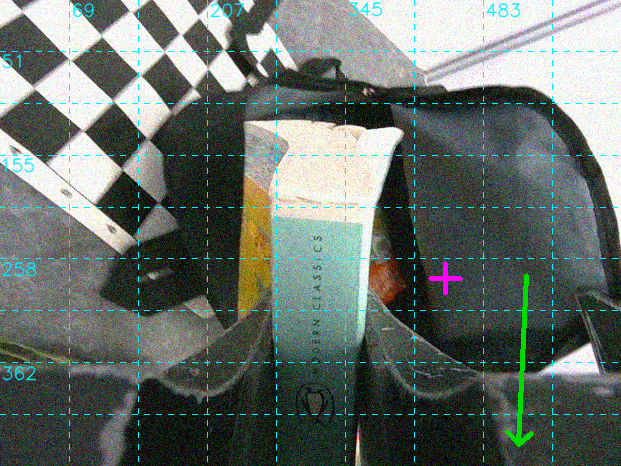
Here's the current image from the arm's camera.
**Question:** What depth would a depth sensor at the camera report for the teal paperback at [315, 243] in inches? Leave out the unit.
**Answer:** 3.4

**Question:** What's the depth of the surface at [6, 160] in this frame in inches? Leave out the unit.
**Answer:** 10.3

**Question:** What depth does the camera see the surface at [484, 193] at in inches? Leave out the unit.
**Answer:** 12.6

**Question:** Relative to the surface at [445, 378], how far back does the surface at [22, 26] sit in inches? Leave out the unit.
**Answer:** 8.5

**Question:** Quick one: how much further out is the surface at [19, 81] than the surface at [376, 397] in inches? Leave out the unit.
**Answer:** 7.7

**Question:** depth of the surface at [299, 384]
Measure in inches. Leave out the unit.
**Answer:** 3.9

